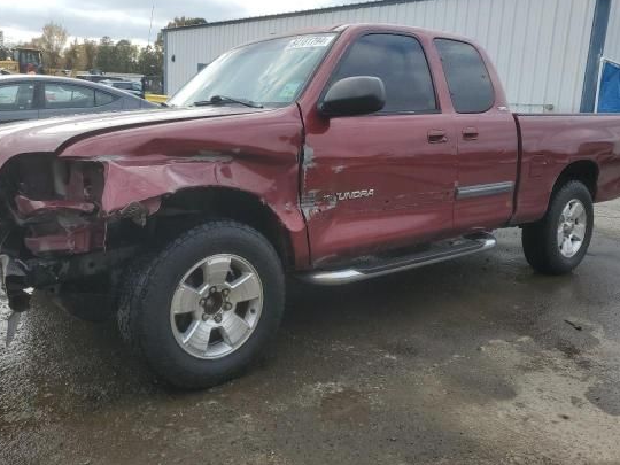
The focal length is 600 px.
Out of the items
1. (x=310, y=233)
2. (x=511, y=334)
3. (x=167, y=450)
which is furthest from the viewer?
(x=511, y=334)

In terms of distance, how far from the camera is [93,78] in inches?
1136

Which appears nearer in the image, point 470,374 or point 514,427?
point 514,427

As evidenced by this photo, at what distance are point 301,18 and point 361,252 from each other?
15.5 meters

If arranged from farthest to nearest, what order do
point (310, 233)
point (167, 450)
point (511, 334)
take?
point (511, 334)
point (310, 233)
point (167, 450)

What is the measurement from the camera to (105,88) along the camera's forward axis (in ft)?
27.3

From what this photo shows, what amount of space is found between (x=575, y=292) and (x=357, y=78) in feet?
9.49

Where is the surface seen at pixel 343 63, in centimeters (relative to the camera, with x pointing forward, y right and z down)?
(364, 20, -102)

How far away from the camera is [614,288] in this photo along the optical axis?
5119 millimetres

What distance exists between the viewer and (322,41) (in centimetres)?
374

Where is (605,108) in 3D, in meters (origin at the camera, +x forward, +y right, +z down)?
(12.95, 6.27, -2.63)

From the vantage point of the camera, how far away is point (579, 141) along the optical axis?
5.05m

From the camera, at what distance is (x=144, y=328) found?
2776mm

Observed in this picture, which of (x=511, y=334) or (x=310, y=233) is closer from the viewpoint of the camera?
(x=310, y=233)

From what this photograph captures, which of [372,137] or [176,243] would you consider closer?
[176,243]

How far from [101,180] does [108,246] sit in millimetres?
409

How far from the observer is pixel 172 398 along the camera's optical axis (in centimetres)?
298

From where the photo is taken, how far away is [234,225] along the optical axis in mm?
3064

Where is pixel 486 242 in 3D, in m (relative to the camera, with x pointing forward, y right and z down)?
(4.54, 1.31, 0.08)

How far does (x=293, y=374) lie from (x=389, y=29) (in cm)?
233

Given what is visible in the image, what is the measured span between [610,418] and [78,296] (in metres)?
2.66

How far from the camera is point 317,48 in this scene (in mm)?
3694

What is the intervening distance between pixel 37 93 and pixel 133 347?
20.4 ft
